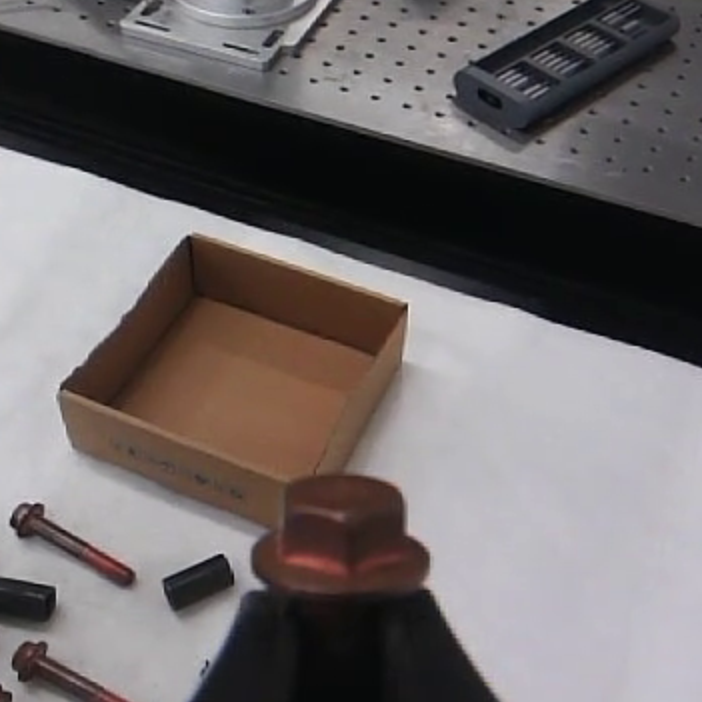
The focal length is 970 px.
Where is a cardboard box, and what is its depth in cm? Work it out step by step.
Pixel: (183, 455)
Opposite edges: (115, 328), (366, 427)
Apparent span = sqrt((366 - 115)**2 + (427 - 328)**2) = 270 px
Physical span ~ 16.1 cm
Depth = focal length * physical span / apparent span = 970 * 16.1 / 270 = 57.8 cm
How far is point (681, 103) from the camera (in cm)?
72.1
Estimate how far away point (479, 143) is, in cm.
68.1
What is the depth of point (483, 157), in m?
0.669
